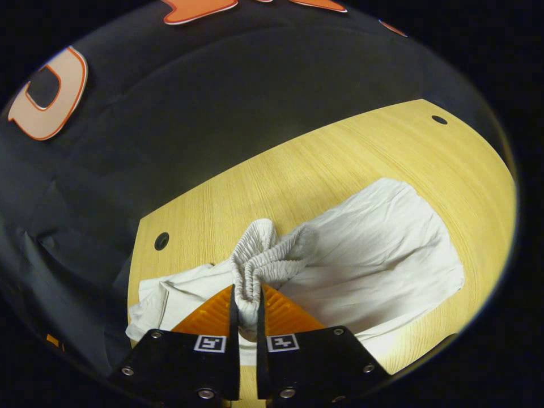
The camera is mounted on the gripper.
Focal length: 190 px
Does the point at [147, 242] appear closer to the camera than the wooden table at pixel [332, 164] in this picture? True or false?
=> false
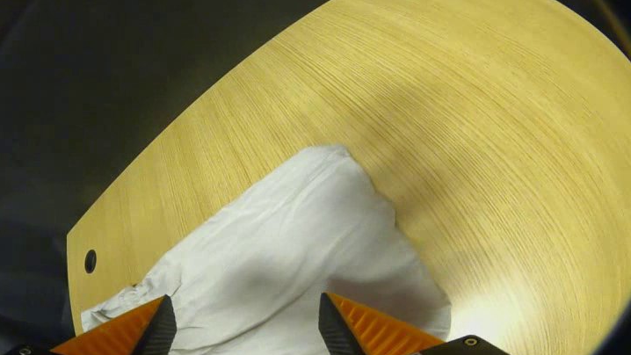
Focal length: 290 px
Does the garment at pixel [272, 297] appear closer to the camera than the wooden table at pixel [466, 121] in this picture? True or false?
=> true
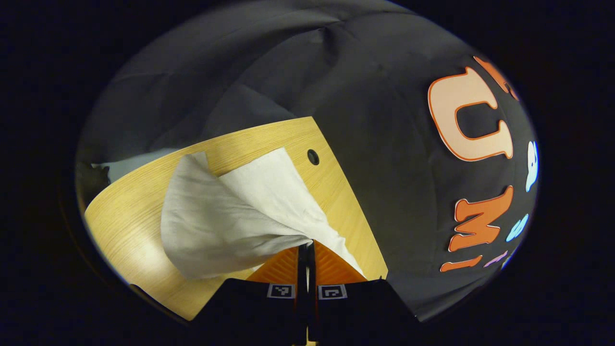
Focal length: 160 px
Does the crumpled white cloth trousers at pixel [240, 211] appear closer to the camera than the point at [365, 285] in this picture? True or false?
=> false
